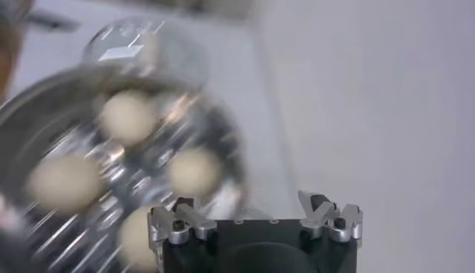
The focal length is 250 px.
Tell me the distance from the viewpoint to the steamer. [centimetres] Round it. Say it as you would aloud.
twenty-nine centimetres
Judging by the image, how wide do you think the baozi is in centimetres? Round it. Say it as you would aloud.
eight centimetres
